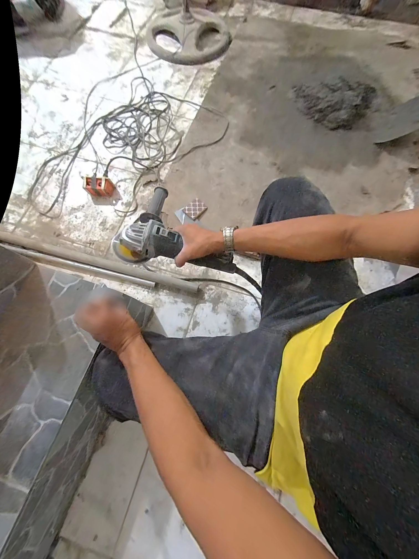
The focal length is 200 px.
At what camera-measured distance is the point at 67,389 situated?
43.2 cm

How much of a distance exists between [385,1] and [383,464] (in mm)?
2358

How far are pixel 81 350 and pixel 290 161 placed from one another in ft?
3.527

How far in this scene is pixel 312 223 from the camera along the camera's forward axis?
1.231ft

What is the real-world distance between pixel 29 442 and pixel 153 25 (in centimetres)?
188.3

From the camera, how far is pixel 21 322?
470mm

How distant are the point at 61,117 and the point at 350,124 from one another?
1389 millimetres

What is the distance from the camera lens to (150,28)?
1.129 m

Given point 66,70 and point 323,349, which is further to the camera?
point 66,70

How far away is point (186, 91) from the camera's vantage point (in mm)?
1065

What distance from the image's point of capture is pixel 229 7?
126.5 centimetres

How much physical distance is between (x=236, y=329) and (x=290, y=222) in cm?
44.0

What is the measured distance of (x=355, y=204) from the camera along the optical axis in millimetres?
872

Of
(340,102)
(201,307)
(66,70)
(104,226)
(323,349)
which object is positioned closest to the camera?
(323,349)

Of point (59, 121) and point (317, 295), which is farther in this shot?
point (59, 121)

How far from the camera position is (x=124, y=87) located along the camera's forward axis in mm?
1021

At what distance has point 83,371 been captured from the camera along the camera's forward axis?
442mm

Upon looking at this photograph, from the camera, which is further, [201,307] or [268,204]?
[201,307]

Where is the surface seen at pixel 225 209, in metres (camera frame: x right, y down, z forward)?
(0.065, -0.291, 0.839)

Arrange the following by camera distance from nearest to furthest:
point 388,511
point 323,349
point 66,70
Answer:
point 388,511, point 323,349, point 66,70

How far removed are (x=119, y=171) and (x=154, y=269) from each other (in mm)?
510

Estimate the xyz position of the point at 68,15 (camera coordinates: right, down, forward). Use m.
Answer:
(-0.840, -1.578, 1.200)

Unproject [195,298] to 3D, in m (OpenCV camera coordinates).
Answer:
(-0.052, 0.073, 0.765)
